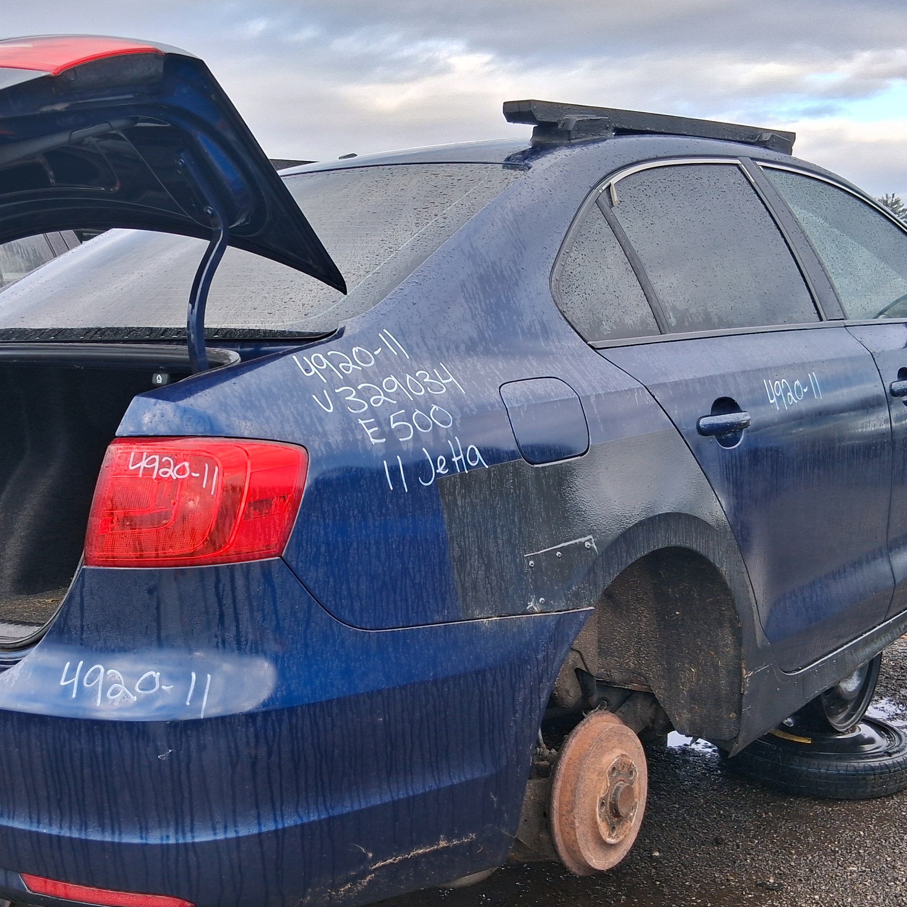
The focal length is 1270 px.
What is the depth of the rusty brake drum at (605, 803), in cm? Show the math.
Edge pixels: (598, 710), (598, 872)
Physical size ≈ 29.1 cm
Size in the image = 872 - 710 = 162 px
Depth = focal length × physical size / size in the image = 1270 × 29.1 / 162 = 228.1 cm
